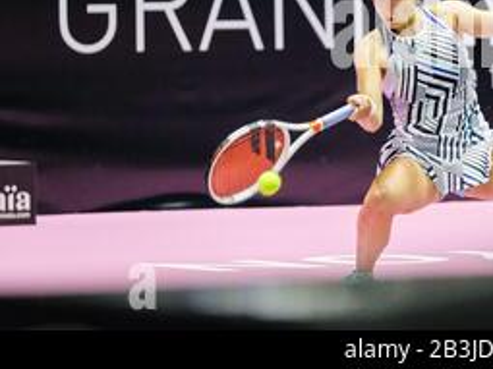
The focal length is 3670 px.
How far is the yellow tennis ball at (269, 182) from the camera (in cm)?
1131.2
